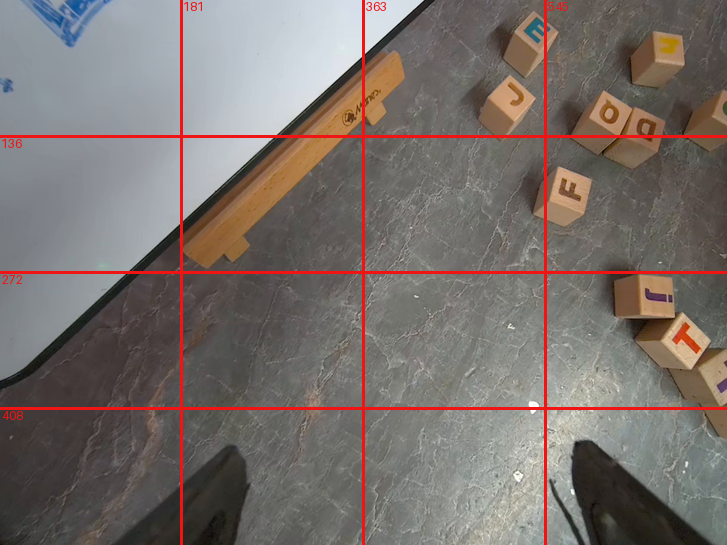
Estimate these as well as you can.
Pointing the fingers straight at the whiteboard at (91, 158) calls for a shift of 16 cm left and 6 cm up.
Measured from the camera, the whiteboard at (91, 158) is 16 cm away.
